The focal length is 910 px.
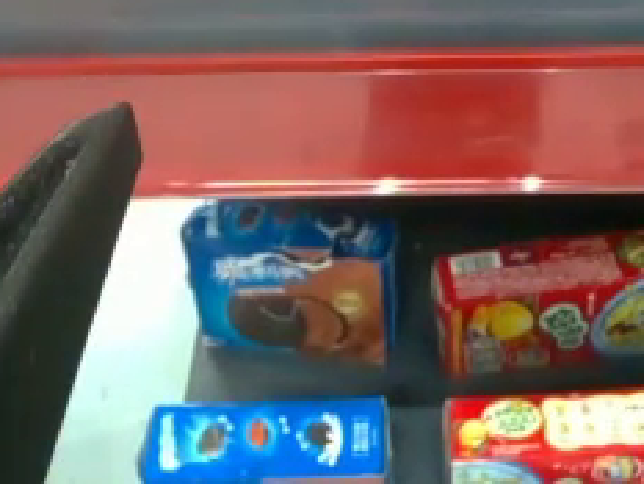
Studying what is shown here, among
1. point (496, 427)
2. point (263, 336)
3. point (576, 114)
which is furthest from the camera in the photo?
point (263, 336)

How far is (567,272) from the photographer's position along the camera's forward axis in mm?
541

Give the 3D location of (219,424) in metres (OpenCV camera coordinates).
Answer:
(-0.054, 0.099, 0.508)

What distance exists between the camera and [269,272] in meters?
0.57

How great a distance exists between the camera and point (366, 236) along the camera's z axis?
0.55 m

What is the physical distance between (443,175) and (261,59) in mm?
57

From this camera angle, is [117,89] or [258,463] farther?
[258,463]

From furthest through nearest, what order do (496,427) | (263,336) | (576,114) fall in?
1. (263,336)
2. (496,427)
3. (576,114)

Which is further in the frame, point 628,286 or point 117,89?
point 628,286

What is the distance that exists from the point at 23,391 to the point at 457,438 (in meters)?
0.42

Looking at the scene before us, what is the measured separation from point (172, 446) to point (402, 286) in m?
0.19

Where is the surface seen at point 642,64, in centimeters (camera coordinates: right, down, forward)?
(8.3, -4.6, 22.4)

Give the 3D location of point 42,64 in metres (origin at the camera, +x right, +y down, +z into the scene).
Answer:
(-0.073, -0.047, 0.247)

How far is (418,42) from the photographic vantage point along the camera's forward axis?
23.9cm

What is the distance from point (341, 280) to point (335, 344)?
6.1 centimetres

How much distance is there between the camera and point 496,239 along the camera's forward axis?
584mm

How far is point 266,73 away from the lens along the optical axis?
237 millimetres

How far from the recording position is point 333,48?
0.798 feet

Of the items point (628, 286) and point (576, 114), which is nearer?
point (576, 114)

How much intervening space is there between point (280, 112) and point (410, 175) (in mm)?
39

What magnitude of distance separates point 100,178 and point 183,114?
13.1cm

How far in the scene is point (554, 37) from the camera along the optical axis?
0.766 feet

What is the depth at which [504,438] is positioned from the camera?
0.49 metres
